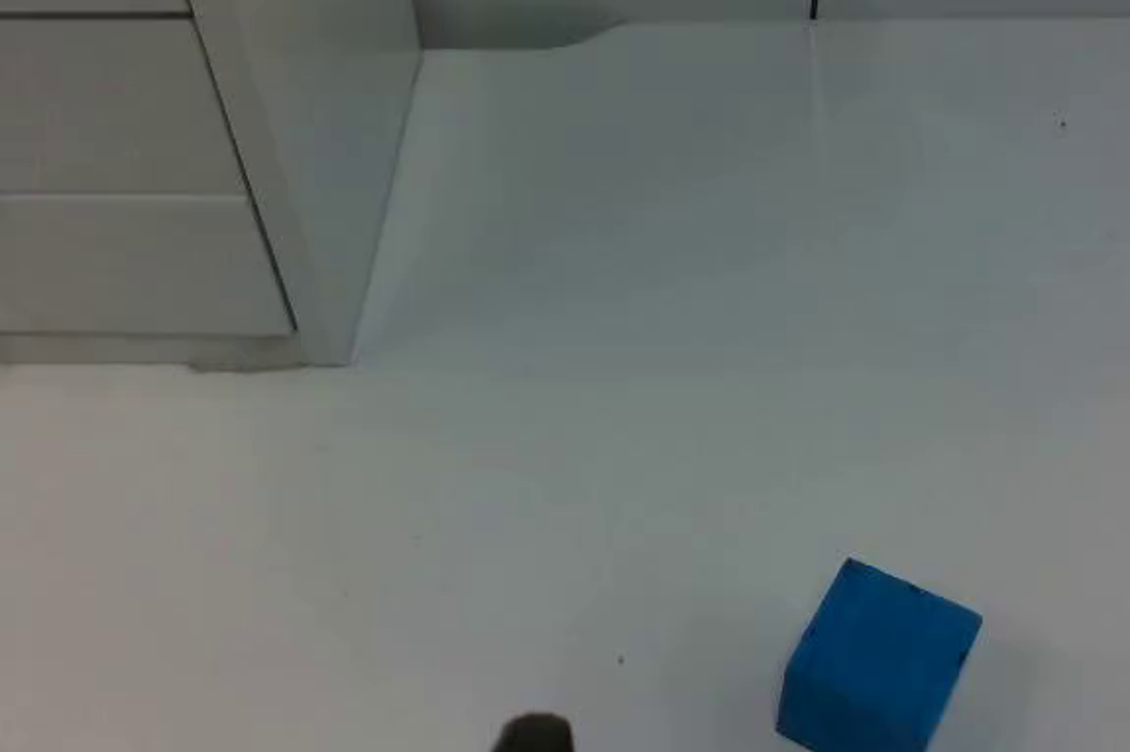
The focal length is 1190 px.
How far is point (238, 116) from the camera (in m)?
0.44
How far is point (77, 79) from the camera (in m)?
0.43
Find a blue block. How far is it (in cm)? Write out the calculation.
Pixel: (885, 646)
Opposite edges: (800, 642), (944, 706)
Size in pixels = sqrt((944 - 800)^2 + (706 - 642)^2) = 158 px
Actual size ≈ 4.8 cm
Depth = focal length * actual size / size in pixels = 1190 * 4.8 / 158 = 36.2 cm
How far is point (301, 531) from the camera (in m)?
0.49
